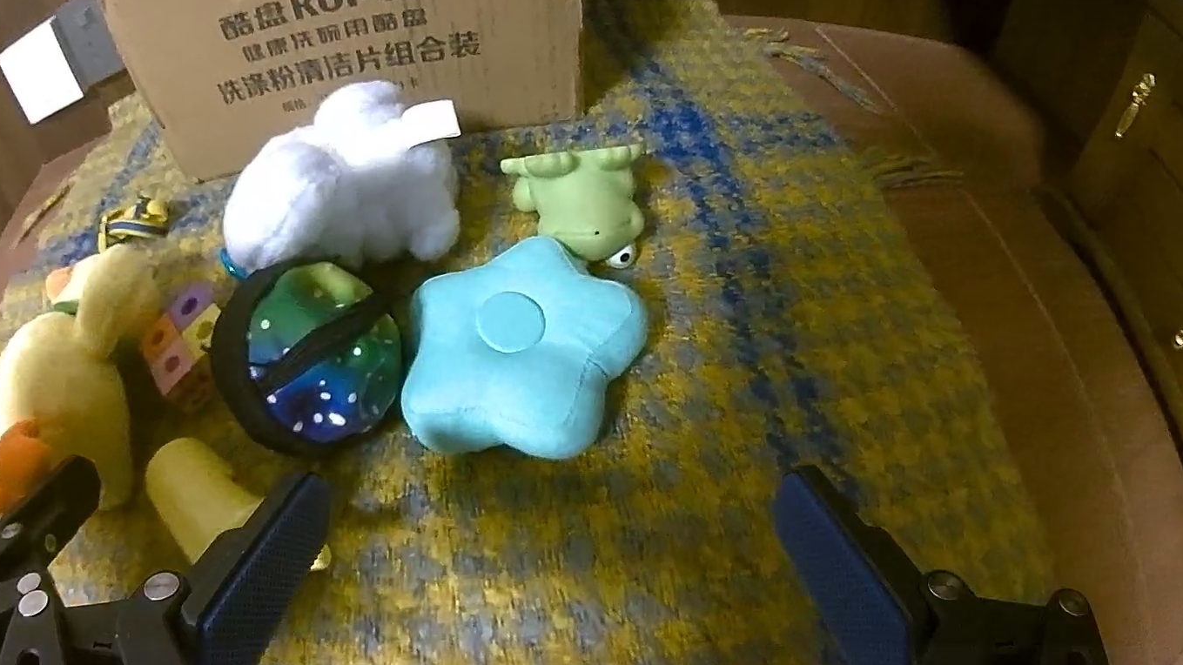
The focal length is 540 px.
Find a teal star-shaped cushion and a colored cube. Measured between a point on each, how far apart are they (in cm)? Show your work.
Teal star-shaped cushion: at (522, 341), depth ≈ 16.1 cm
Colored cube: at (188, 305), depth ≈ 18.5 cm
Difference in the image plane ≈ 14.2 cm
Depth difference = 18.5 - 16.1 = 2.4 cm
Distance = √(difference in the image plane² + depth difference²) = √(14.2² + 2.4²) = 14.4 cm
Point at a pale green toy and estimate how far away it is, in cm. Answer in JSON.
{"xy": [580, 191], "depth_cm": 18.9}
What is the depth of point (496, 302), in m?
0.167
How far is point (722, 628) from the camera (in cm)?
12.7
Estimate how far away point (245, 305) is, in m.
0.132
